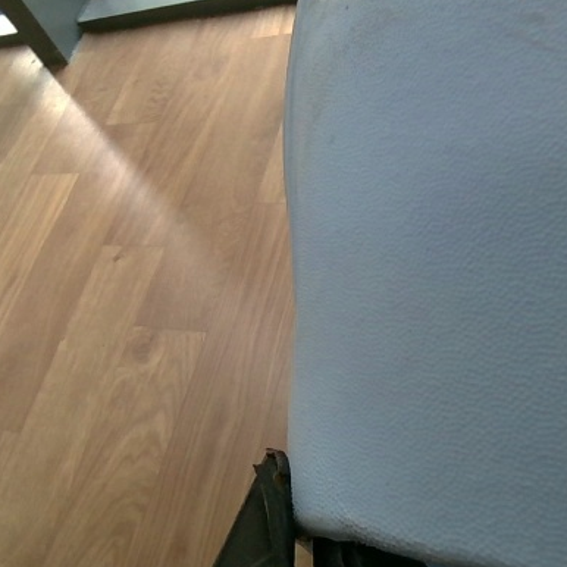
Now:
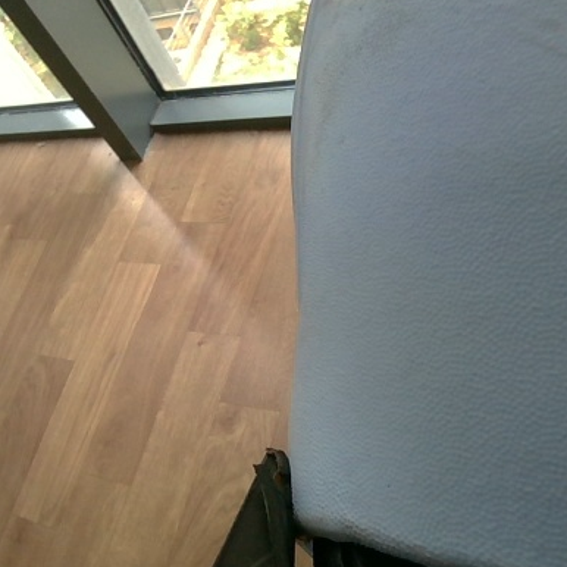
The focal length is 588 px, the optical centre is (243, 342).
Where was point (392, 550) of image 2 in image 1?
on the gripper
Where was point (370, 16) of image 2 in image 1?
moved
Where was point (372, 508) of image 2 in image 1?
on the gripper
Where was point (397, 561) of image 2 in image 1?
on the gripper
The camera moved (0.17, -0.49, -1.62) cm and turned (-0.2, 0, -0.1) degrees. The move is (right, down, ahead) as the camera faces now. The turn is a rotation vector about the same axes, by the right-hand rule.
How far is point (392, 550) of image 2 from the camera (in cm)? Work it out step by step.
Match in image 1: it moves with the camera, so can't triangulate
Estimated depth ≈ 7.0 cm
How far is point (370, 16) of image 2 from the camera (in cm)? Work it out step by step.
Match in image 1: it moved, so can't triangulate
Estimated depth ≈ 8.0 cm
